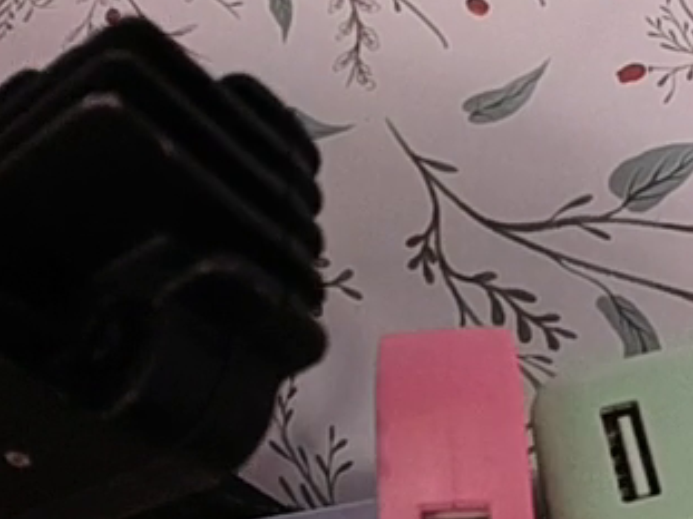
In terms of depth, which comes first from the camera: point 108,1 or point 649,94?
point 649,94

Between point 252,493 and point 337,299, how much farther out is the latter? (in millimetres)
37

i need the depth for point 535,214
(in millimetres)
181

Determine whether point 377,7 is located at a distance greater than 540 mm from the camera. Write 1 for yes and 0 for no.
0

Estimate depth: point 489,50. (in millimetres)
202

